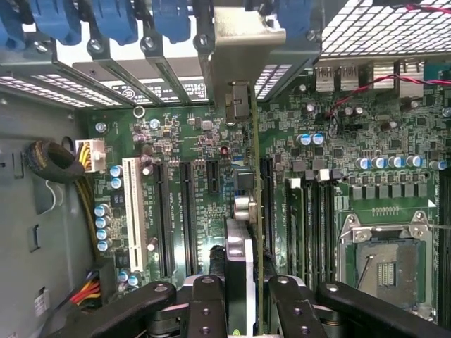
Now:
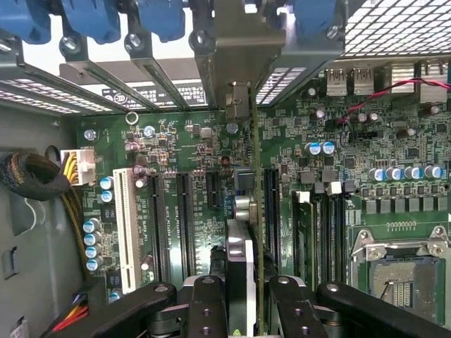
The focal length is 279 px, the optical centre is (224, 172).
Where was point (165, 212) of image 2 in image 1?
[169, 198]
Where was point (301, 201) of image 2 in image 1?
[293, 186]
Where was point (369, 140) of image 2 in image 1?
[356, 132]
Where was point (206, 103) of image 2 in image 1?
[207, 98]
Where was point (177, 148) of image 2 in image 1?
[180, 140]
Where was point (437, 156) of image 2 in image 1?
[418, 147]
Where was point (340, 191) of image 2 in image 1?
[328, 178]
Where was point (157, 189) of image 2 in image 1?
[162, 176]
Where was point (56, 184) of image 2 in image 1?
[74, 170]
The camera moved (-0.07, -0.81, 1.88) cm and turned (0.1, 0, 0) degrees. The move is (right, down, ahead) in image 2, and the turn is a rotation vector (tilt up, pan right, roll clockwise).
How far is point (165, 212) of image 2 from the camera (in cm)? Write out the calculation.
Match in image 1: (169, 198)
Lens distortion: small
With the camera's turn undone = (169, 198) rotated by (-0.1, 0, 0) degrees = (169, 198)
Parallax in y = 198 - 212 = -14 px
Pixels from centre = 198 - 172 = 26 px
Depth = (focal length × move down - pixels from centre × move ahead) / parallax = (279 × (-0.81) - 26 × 1.88) / (-14) = (-225.99 - 48.88) / (-14) = -274.87 / (-14) = 19.6 cm
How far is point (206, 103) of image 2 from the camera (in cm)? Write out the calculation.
Match in image 1: (207, 98)
Lens distortion: small
With the camera's turn undone = (207, 98) rotated by (-0.1, 0, 0) degrees = (207, 99)
Parallax in y = 99 - 103 = -4 px, too small to triangulate
Depth ≈ 17.7 cm
